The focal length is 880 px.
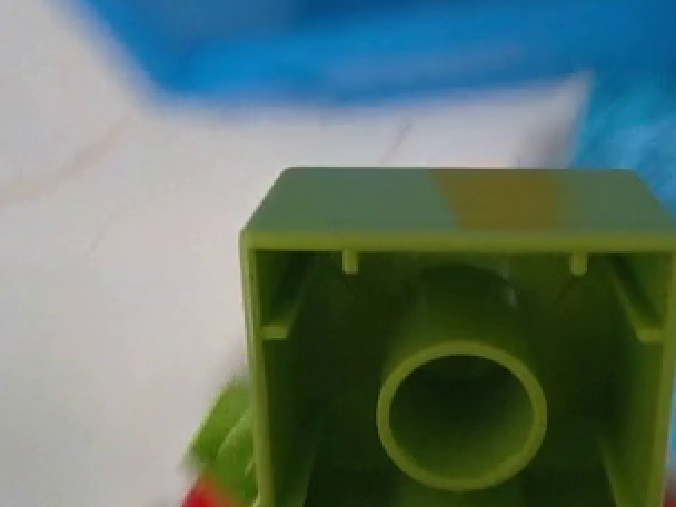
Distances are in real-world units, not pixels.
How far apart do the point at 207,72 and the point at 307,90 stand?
28 mm

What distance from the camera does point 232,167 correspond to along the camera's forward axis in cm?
31.3

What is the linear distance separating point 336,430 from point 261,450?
1.4 cm

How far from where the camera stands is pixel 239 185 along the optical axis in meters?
0.311

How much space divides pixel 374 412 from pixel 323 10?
231 mm

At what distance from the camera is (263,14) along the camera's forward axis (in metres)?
0.280

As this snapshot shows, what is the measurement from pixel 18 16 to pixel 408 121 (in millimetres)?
189

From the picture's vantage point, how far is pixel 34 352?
1.179 feet

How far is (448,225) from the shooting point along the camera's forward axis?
67mm

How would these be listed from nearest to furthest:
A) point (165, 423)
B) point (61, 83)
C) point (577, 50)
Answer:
1. point (577, 50)
2. point (165, 423)
3. point (61, 83)

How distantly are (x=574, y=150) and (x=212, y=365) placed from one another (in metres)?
0.151

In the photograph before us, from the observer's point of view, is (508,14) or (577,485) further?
(508,14)

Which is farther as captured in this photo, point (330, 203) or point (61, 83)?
point (61, 83)

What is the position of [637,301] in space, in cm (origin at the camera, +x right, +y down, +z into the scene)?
(2.4, 0.4, 6.7)

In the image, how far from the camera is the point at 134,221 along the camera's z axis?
0.336m

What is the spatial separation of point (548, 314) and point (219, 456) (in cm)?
21.9

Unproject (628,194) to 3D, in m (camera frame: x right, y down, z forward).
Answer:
(0.025, -0.005, 0.074)

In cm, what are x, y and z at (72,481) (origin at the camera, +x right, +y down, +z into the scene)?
(-10.0, 8.7, 34.6)

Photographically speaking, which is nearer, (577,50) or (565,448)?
(565,448)

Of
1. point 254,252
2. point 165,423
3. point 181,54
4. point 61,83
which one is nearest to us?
point 254,252

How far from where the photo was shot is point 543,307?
79mm

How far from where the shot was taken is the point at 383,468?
3.31 inches

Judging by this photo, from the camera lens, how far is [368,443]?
8.3 centimetres
